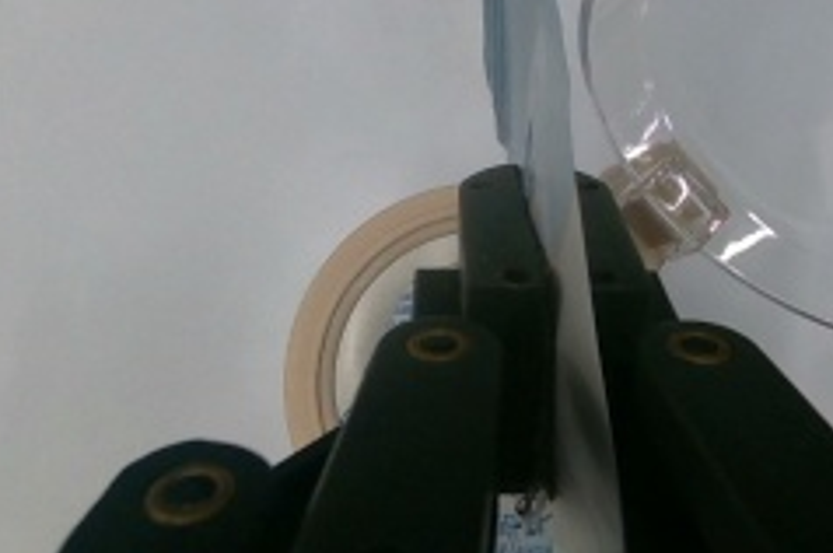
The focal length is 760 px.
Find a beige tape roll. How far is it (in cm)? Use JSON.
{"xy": [418, 222], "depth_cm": 15.1}
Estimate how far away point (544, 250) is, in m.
0.096
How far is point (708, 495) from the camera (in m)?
0.062
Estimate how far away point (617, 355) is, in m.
0.087
